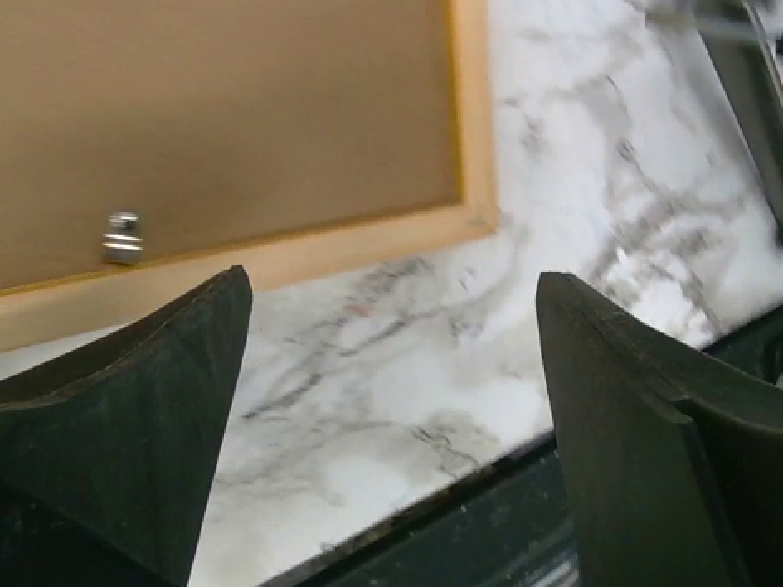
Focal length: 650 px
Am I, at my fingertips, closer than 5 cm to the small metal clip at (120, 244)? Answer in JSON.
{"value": false}
